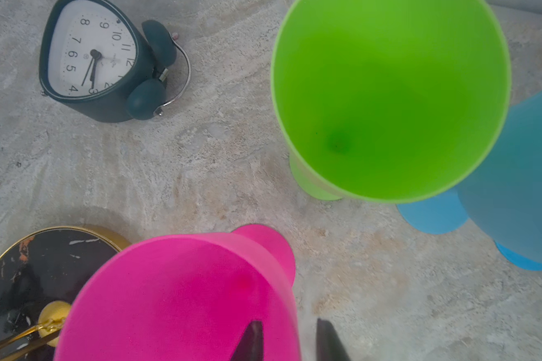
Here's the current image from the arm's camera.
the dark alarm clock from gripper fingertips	0.236 m
